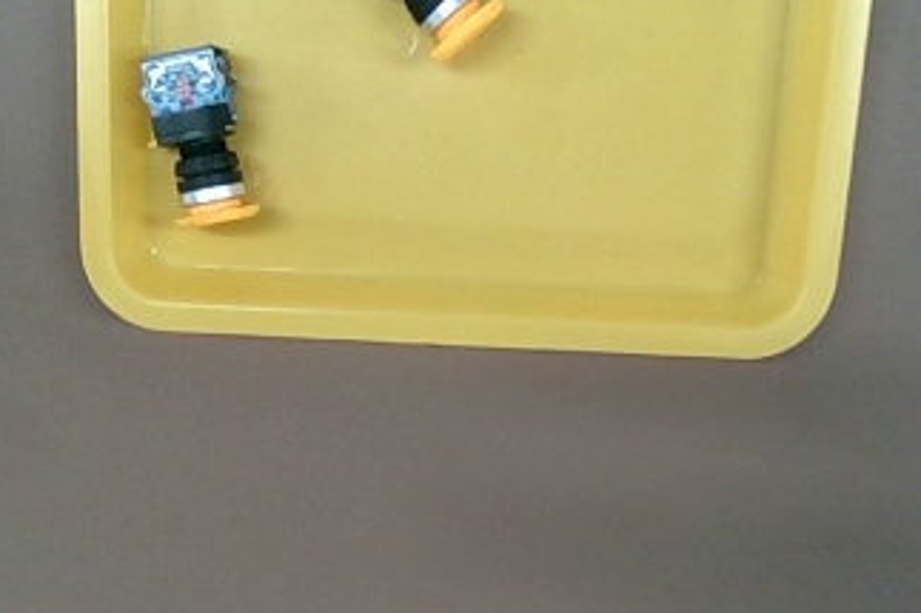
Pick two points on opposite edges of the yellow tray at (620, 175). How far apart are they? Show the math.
True size ~ 33.5 cm
Edges: (78, 7), (864, 38)
Size in the image = sqrt((864 - 78)**2 + (38 - 7)**2) = 787 px
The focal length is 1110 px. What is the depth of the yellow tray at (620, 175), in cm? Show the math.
Distance from the camera = focal length * true size / size in the image = 1110 * 33.5 / 787 = 47.2 cm
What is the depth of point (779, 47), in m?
0.488
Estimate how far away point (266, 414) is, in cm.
53.3
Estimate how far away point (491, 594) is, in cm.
54.7
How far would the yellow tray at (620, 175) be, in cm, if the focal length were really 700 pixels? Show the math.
Distance from the camera = focal length * true size / size in the image = 700 * 33.5 / 787 = 29.8 cm
